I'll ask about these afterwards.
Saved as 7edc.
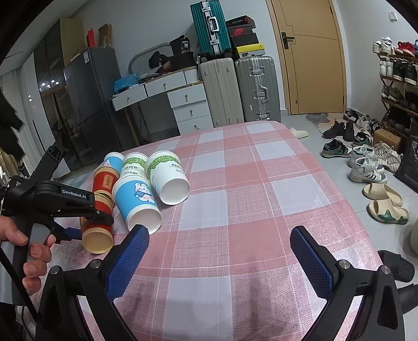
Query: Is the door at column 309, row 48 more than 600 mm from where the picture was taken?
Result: yep
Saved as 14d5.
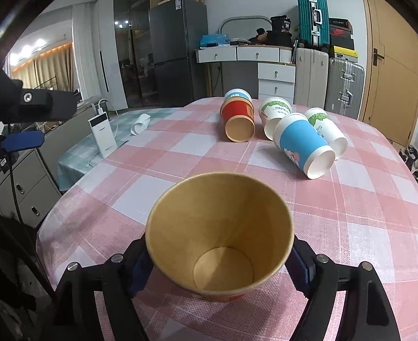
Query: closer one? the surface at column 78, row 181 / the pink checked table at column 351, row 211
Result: the pink checked table at column 351, row 211
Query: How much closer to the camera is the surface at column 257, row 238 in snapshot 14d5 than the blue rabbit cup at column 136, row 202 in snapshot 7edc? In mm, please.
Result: 111 mm
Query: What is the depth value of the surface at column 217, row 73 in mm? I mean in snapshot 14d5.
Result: 2015 mm
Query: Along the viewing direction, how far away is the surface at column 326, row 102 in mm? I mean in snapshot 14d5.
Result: 1245 mm
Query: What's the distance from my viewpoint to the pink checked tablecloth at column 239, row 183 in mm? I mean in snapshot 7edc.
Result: 302 mm
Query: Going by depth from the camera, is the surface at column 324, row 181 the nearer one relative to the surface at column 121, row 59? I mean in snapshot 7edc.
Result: yep
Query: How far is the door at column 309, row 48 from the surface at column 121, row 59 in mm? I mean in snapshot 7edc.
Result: 2469 mm
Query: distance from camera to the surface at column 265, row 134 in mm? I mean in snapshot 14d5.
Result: 337 mm
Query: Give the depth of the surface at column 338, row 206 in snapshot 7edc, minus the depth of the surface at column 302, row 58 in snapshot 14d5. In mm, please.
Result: -935 mm
